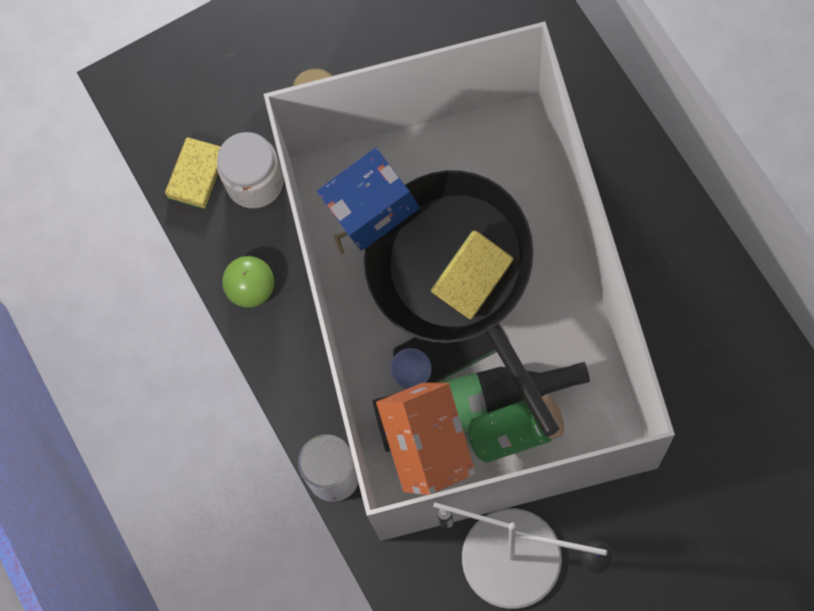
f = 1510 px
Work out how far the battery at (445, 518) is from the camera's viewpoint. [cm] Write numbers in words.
one hundred eighty-five centimetres

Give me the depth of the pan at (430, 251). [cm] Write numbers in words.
two hundred twelve centimetres

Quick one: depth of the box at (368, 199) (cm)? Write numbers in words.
two hundred three centimetres

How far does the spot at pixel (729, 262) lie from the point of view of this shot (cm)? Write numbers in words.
two hundred nineteen centimetres

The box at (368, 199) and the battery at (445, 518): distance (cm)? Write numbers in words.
forty-five centimetres

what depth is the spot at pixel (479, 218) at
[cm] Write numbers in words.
two hundred eleven centimetres

